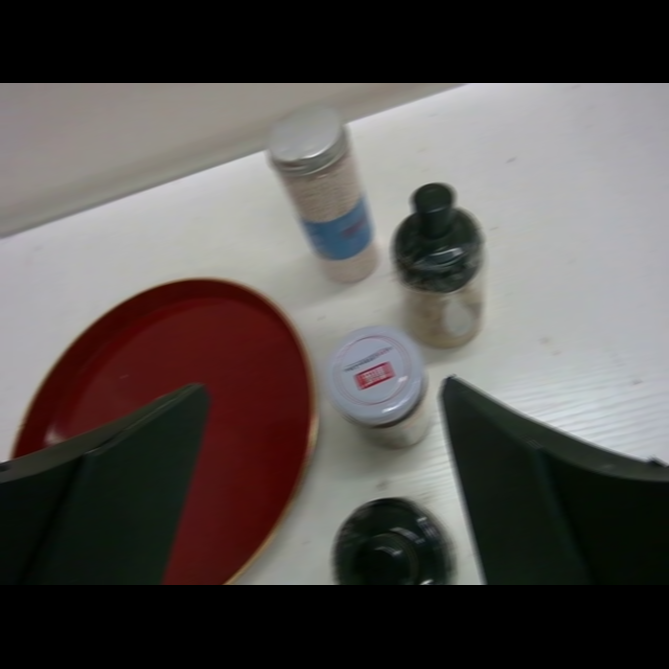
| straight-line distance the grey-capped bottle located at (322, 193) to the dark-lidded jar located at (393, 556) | 235 mm. |
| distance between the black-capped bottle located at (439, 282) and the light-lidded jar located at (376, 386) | 80 mm. |
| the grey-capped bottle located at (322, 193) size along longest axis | 152 mm. |
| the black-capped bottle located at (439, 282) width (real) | 61 mm. |
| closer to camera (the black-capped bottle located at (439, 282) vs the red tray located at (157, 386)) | The black-capped bottle. |
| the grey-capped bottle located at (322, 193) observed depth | 297 mm. |
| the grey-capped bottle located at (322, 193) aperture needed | 55 mm. |
